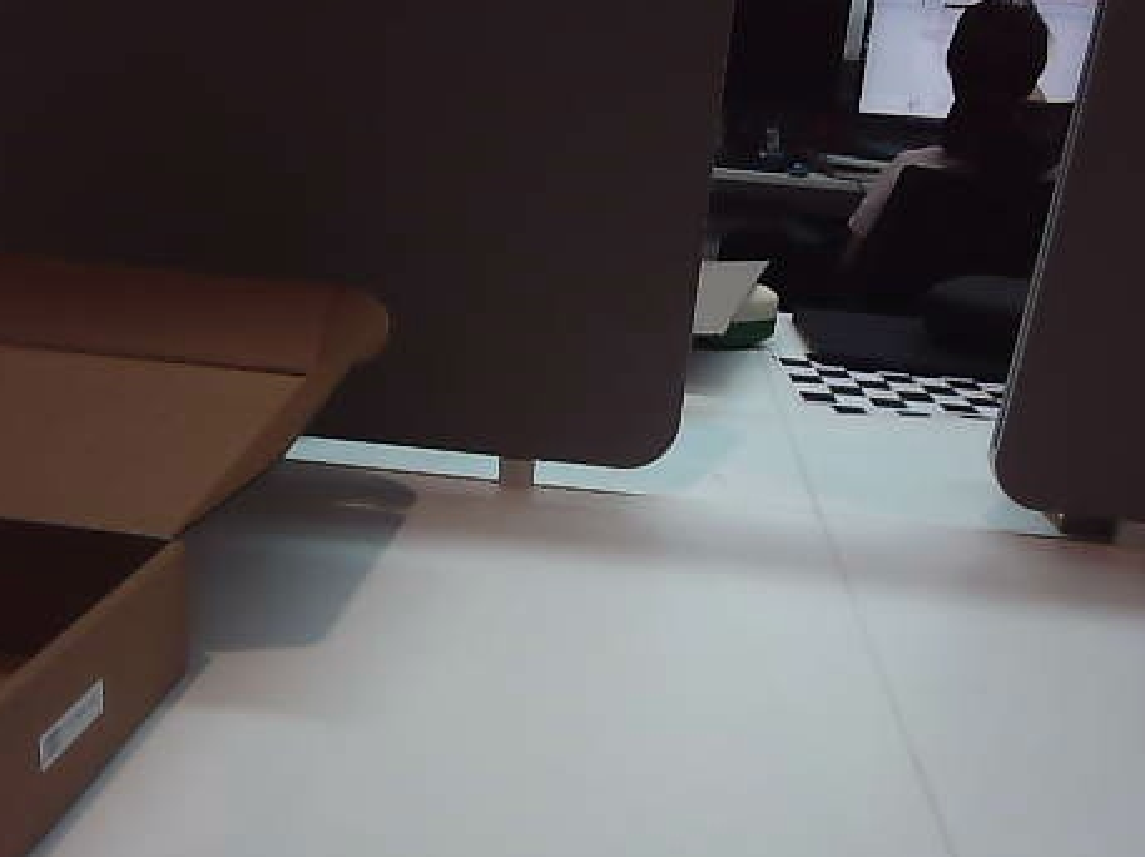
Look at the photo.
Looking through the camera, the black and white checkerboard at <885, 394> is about 106.9 cm away.
